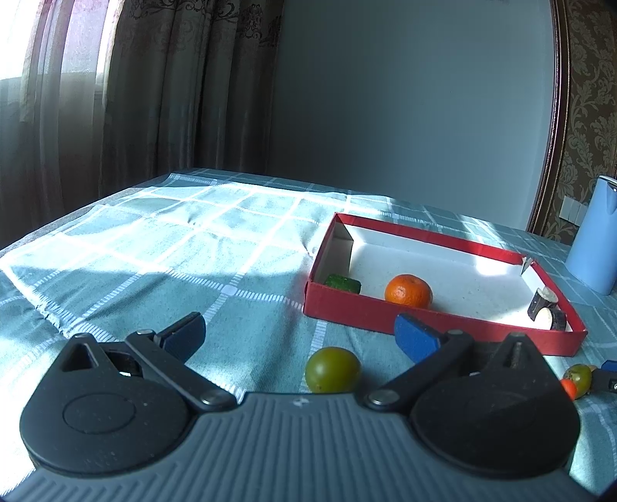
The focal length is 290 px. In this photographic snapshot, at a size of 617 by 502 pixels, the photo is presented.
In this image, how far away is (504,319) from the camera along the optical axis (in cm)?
25.2

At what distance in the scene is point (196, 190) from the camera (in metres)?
0.511

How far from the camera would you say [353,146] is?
3.870 feet

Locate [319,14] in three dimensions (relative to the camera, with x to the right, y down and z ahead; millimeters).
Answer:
(88, -1067, 1018)

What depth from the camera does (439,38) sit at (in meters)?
0.861

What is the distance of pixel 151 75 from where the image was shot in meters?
0.685

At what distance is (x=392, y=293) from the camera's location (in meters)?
0.239

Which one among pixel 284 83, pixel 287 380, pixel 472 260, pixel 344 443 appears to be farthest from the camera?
pixel 284 83

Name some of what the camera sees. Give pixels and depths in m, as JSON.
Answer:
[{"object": "red tray", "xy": [444, 319], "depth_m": 0.204}, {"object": "glossy orange", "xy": [408, 290], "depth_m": 0.233}]

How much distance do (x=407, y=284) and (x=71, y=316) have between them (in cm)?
28.9

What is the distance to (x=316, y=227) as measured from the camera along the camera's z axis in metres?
0.418

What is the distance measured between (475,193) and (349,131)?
60.0 centimetres

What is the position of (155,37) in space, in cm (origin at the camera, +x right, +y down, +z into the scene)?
(-45.0, -64.0, 63.0)

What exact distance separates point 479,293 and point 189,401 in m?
0.343

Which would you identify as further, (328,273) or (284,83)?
(284,83)

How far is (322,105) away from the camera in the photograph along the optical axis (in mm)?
1174

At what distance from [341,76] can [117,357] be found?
130.1 centimetres

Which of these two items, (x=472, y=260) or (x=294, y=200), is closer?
(x=472, y=260)
